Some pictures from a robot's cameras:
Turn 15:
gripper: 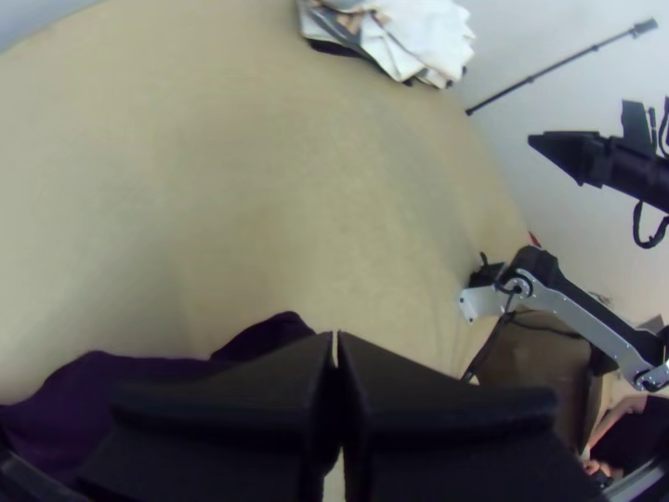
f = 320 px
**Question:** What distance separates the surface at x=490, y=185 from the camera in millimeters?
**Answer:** 565mm

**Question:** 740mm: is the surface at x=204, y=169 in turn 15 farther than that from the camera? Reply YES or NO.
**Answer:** NO

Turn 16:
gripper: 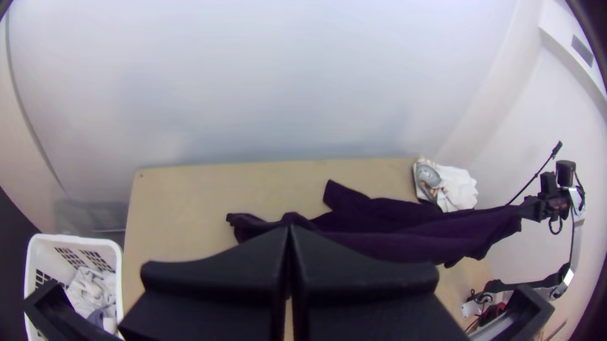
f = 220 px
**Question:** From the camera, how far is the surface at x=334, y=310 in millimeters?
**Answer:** 40mm

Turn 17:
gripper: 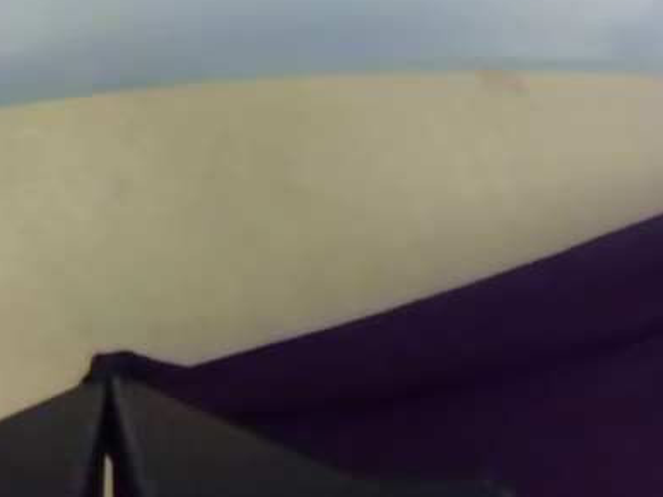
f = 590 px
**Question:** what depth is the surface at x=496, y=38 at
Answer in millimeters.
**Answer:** 454mm

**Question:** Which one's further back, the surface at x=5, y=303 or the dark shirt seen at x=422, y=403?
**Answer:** the dark shirt seen at x=422, y=403

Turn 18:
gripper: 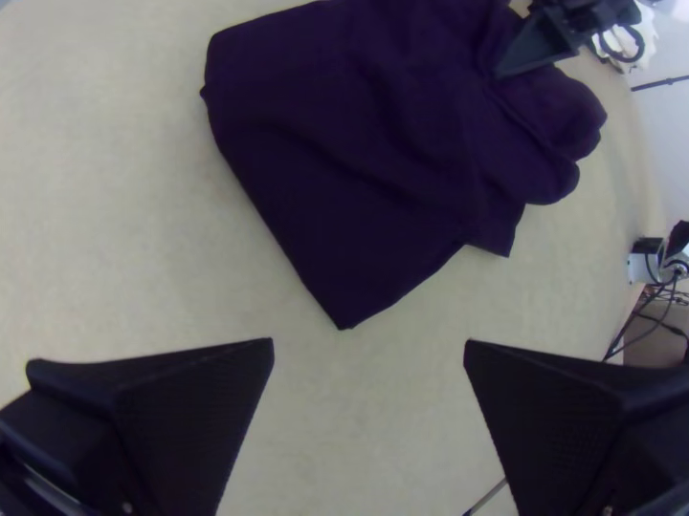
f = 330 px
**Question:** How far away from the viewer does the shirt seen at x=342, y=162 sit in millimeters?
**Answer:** 221mm

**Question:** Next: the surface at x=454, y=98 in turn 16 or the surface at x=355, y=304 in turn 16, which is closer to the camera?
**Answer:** the surface at x=355, y=304 in turn 16

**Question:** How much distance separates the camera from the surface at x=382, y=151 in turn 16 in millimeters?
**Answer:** 862mm

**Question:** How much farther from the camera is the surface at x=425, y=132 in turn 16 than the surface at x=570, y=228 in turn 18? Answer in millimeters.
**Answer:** 519mm

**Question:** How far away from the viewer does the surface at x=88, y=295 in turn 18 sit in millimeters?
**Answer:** 174mm

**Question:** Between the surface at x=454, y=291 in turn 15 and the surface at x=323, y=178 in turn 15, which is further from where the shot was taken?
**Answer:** the surface at x=454, y=291 in turn 15

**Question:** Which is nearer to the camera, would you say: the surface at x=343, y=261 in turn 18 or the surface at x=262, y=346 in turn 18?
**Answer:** the surface at x=262, y=346 in turn 18

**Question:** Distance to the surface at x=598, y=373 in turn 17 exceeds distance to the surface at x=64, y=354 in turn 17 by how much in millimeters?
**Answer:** 85mm

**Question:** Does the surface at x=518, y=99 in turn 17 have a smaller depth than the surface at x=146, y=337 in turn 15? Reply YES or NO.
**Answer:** NO

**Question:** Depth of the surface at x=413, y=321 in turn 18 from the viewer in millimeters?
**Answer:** 254mm

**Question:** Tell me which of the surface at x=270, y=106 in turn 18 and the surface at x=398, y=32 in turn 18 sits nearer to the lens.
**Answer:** the surface at x=270, y=106 in turn 18

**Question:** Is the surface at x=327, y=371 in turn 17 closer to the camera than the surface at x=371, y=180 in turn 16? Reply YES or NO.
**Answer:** YES

